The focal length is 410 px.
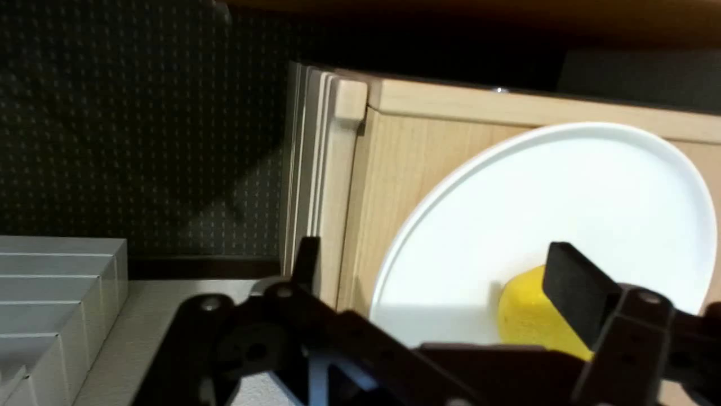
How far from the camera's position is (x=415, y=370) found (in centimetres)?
7.8

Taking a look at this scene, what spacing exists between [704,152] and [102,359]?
844 millimetres

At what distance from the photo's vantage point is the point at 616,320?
9.8cm

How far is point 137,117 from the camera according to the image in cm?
89.0

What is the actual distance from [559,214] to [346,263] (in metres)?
0.156

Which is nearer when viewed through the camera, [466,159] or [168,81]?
[466,159]

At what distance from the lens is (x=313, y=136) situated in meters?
0.364

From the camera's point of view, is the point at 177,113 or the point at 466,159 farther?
the point at 177,113

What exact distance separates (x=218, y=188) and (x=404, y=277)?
2.610 feet

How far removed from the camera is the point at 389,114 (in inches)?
9.48

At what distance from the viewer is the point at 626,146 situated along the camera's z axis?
28.0cm

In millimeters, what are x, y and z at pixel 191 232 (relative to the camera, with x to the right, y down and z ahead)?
(-415, 67, 1008)

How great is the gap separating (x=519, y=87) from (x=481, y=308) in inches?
33.97

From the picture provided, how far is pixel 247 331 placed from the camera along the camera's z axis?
0.110m

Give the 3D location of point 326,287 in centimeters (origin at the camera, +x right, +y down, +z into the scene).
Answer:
(-2.7, 6.3, 31.5)

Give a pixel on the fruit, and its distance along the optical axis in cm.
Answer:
(527, 307), 28.8 cm

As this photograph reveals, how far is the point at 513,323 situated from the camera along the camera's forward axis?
0.959 ft

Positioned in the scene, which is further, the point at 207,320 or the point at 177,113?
the point at 177,113
